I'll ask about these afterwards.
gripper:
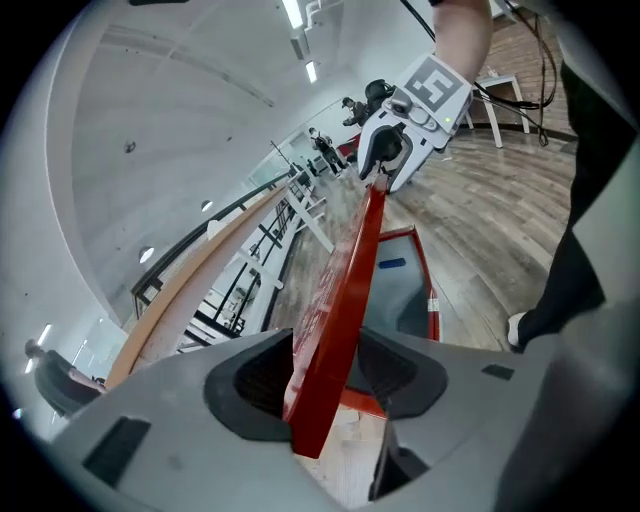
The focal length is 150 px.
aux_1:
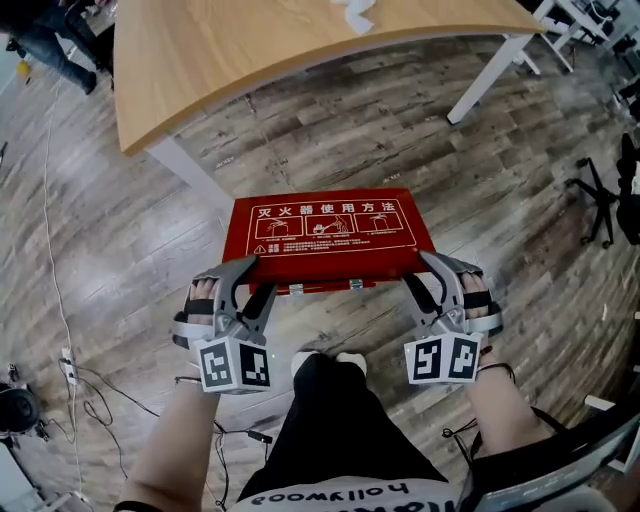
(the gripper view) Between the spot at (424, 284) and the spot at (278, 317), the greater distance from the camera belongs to the spot at (278, 317).
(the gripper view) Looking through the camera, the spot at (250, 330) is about 47.1 inches away.
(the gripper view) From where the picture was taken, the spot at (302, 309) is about 45.8 inches away.
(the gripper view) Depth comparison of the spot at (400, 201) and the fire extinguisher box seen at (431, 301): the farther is the spot at (400, 201).
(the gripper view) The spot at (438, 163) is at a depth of 55.6 inches.
